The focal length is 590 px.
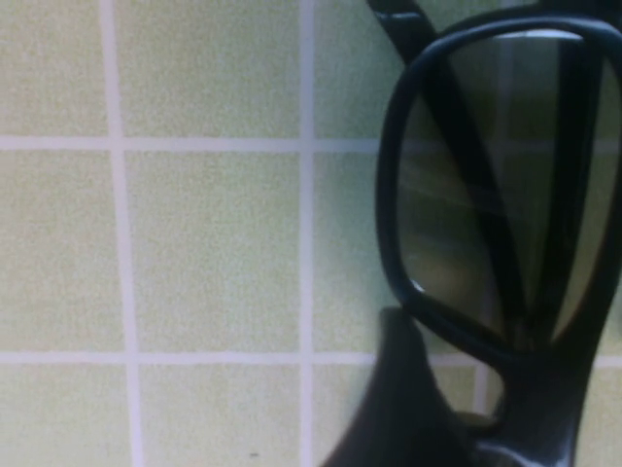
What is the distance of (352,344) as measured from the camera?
141 millimetres

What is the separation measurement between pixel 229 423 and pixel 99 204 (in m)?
0.06

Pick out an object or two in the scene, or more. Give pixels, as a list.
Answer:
- glasses [466, 244]

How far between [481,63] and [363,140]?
2.7 cm

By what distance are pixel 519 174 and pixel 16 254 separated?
0.11 meters

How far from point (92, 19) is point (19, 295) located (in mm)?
62

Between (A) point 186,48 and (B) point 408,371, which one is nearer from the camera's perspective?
(B) point 408,371

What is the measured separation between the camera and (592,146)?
0.400 ft

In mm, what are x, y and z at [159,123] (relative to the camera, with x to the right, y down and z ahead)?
(-31, -26, 124)

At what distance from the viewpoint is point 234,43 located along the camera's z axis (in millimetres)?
120

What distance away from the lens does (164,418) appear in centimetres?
14.5

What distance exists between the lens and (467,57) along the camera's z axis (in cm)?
11.7

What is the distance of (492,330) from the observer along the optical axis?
5.15 inches

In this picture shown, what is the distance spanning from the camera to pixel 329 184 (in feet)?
0.42

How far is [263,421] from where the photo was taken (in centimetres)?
14.6

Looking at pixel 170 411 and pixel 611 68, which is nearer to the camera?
pixel 611 68

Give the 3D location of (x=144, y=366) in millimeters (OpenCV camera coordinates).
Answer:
(-39, 29, 141)

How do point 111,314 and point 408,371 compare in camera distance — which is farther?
point 111,314
